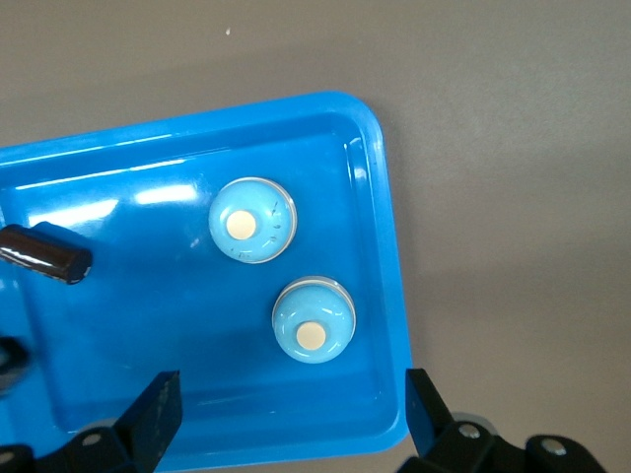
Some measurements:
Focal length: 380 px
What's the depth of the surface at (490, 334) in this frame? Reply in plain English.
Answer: Depth: 29.9 centimeters.
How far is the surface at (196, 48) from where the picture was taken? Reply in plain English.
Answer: It's 28.6 centimeters away.
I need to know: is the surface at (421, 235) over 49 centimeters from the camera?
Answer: No.
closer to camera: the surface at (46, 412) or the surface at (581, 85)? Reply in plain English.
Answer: The surface at (581, 85) is closer to the camera.
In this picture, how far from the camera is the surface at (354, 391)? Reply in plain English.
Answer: Approximately 30.9 centimeters.
